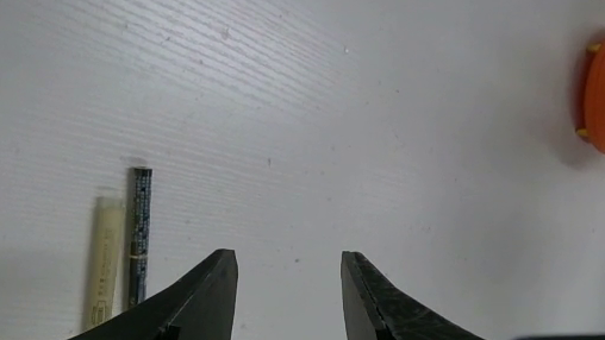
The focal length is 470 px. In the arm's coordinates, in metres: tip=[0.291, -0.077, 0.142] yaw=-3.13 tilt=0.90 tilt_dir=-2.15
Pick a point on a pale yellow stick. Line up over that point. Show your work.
Pale yellow stick: at (110, 211)
Where the gripper would land: (154, 201)
Gap right in the picture ≈ -0.024 m
Gap up in the picture ≈ -0.002 m
Picture right, in the arm's axes = (cos(yaw), sin(yaw)) = (cos(-3.13), sin(-3.13)) = (-1.000, -0.012)
Picture up, in the arm's axes = (-sin(yaw), cos(yaw)) = (0.012, -1.000)
Move = gap right * picture right + gap up * picture up = -0.024 * (-1.000, -0.012) + (-0.002) * (0.012, -1.000) = (0.024, 0.002) m
New position = tip + move = (0.291, -0.077) + (0.024, 0.002) = (0.315, -0.075) m
Distance to move = sqrt(0.024^2 + 0.002^2) = 0.024 m
Lined up already (within 0.02 m)? 0.024 >= 0.02, so no
